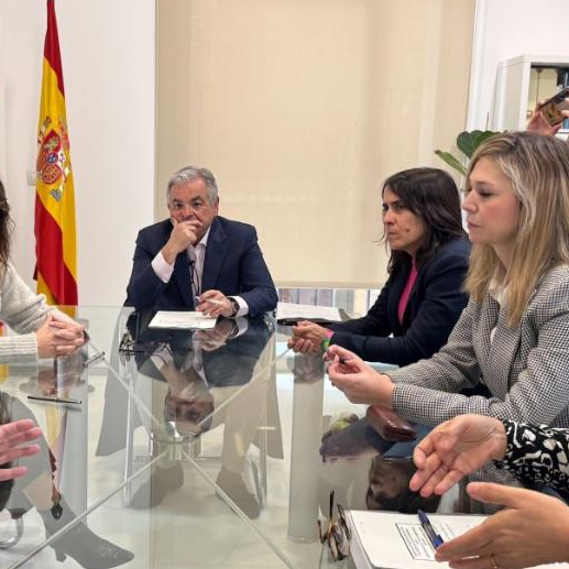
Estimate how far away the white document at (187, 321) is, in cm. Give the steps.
Edges: (150, 321), (217, 322)
Physical size ≈ 26.4 cm
Size in pixels = √((217 − 150)² + (322 − 321)²) = 67 px
Focal length ≈ 890 px
Depth = focal length × physical size ÷ size in pixels = 890 × 26.4 ÷ 67 = 350.7 cm
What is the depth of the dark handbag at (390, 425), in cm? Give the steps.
Edges: (366, 407), (410, 440)
Physical size ≈ 13.1 cm
Size in pixels = √((410 − 366)² + (440 − 407)²) = 55 px
Depth = focal length × physical size ÷ size in pixels = 890 × 13.1 ÷ 55 = 212.0 cm
